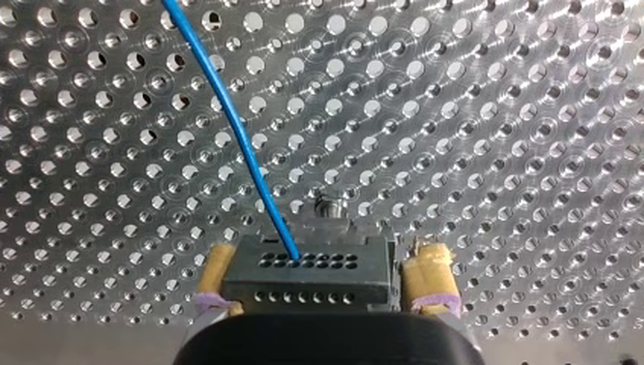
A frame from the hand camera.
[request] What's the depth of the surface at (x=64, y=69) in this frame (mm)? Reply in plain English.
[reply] Looks like 234 mm.
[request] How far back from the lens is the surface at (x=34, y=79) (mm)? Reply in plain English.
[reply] The surface at (x=34, y=79) sits about 236 mm away.
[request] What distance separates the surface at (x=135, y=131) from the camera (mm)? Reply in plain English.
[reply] Looks like 247 mm.
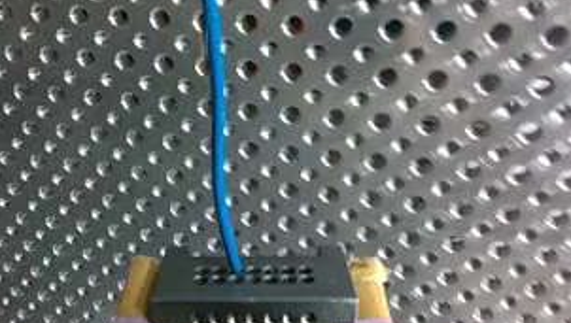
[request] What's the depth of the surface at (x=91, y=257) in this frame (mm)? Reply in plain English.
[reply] Looks like 333 mm.
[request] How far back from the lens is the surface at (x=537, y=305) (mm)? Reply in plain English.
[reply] The surface at (x=537, y=305) sits about 281 mm away.
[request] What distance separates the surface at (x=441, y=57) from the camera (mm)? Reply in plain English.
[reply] Looks like 238 mm.
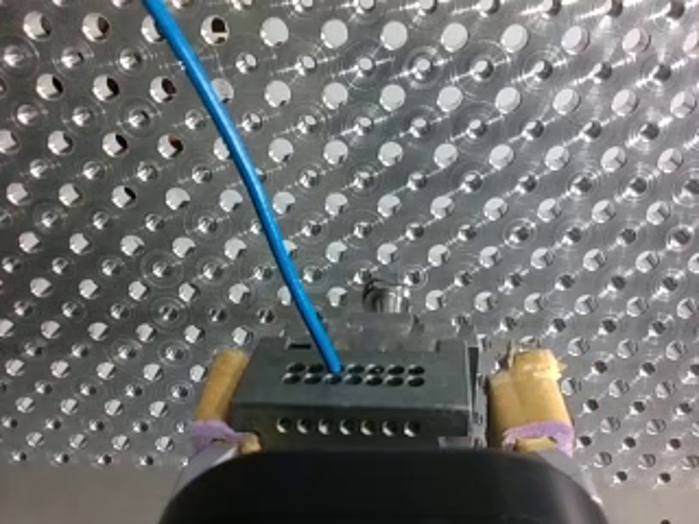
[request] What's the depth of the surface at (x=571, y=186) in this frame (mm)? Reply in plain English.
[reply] Looks like 240 mm.
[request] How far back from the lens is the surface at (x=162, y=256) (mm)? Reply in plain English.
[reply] The surface at (x=162, y=256) sits about 263 mm away.
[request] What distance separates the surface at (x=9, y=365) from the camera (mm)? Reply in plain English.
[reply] Looks like 290 mm.
